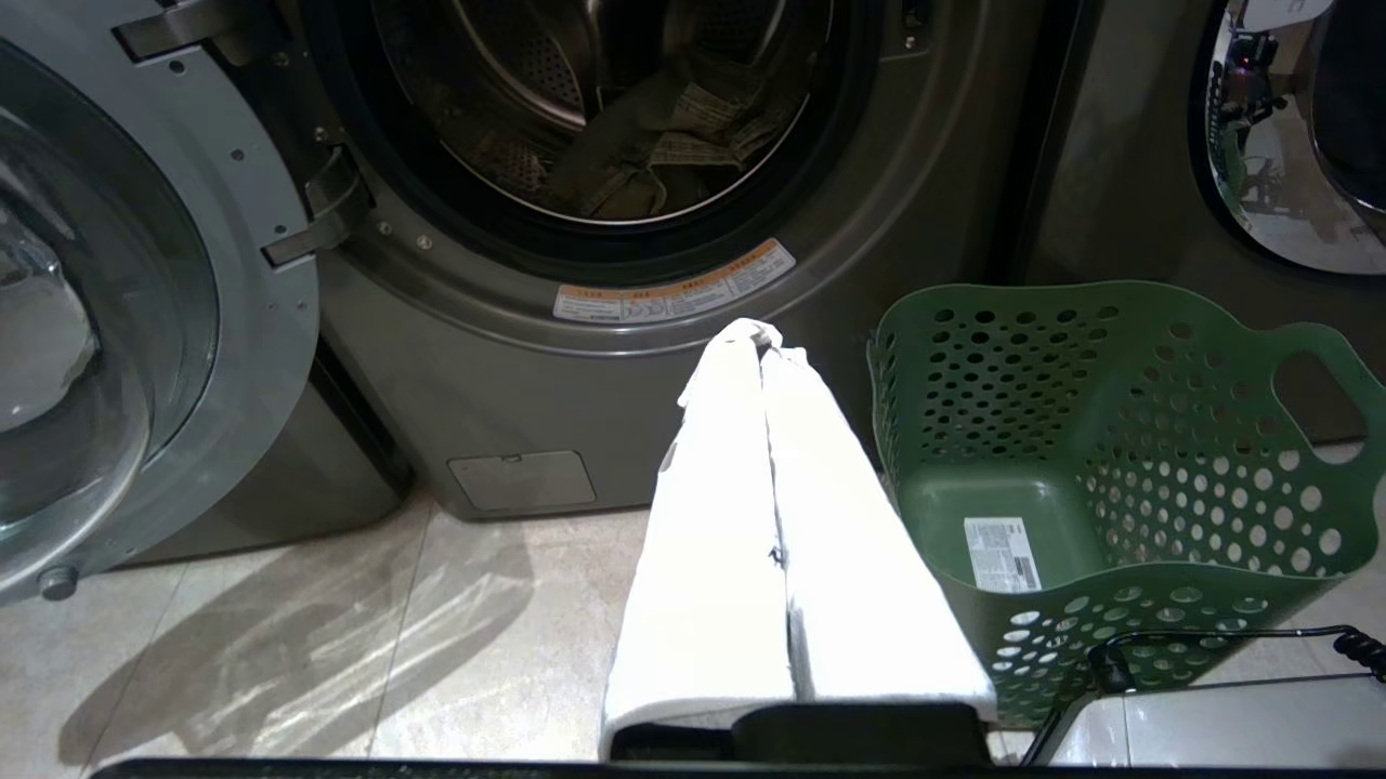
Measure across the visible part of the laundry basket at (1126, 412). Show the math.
True size ≈ 31.9 cm
Endpoints: (1074, 285), (1216, 629)
Size in pixels = √((1216 - 1074)² + (629 - 285)²) = 372 px
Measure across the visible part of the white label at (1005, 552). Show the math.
True size ≈ 7.0 cm
Endpoints: (971, 560), (1030, 548)
Size in pixels = √((1030 - 971)² + (560 - 548)²) = 60 px
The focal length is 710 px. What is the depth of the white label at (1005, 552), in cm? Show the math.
Distance = focal length · true size / size in pixels = 710 · 7.0 / 60 = 82.8 cm
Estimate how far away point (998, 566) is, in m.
0.804
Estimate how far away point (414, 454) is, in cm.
81.5
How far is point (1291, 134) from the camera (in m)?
0.548
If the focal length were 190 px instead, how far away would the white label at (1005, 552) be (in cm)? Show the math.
Distance = focal length · true size / size in pixels = 190 · 7.0 / 60 = 22.2 cm
